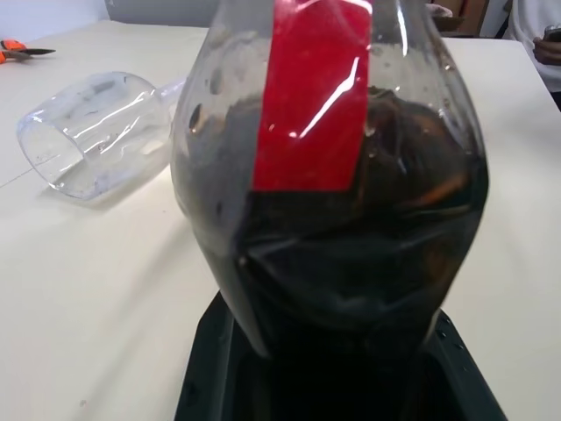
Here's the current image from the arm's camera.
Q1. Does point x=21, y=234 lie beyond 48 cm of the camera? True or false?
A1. False.

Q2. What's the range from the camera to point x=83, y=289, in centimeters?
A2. About 17.5 cm.

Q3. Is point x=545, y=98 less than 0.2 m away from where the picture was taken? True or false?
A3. False.

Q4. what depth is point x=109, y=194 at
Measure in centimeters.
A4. About 24.2 cm.

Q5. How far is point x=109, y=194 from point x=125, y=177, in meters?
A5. About 0.021 m.

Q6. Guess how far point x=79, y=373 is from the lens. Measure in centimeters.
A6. About 14.2 cm.

